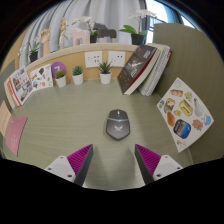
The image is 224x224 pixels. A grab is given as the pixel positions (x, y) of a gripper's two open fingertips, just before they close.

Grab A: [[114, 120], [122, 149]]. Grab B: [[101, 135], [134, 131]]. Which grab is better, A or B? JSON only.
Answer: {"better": "B", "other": "finger_hits_object"}

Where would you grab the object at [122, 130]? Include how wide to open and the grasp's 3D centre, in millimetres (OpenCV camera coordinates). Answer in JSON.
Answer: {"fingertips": [[103, 123], [132, 126]], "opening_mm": 84, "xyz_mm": [17, 38, 248]}

